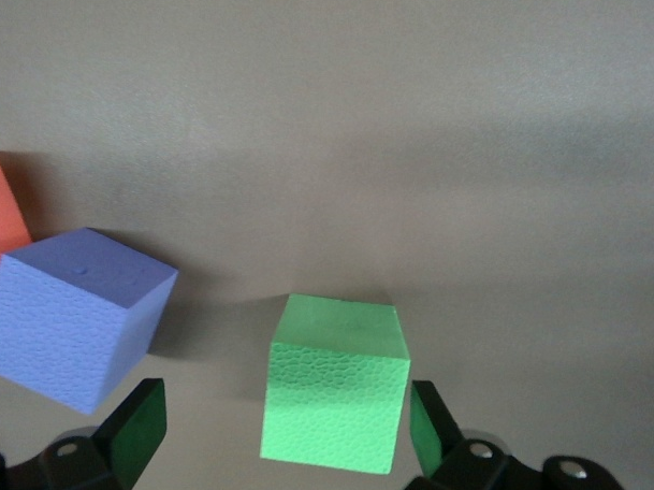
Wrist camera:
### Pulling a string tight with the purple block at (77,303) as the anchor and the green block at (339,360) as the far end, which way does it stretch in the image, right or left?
Right.

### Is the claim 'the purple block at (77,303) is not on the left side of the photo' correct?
No.

